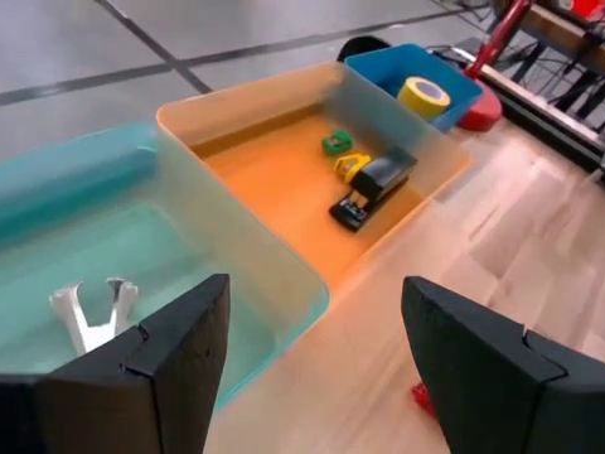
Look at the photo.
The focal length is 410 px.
### Sideways distance, fingertips to the black stapler seen at column 373, row 189 in metres? Digits only. Positive means right.
+0.071

### The black stapler seen at column 373, row 189 — how far ahead of the fingertips along the approach axis in metres? Digits only.
0.257

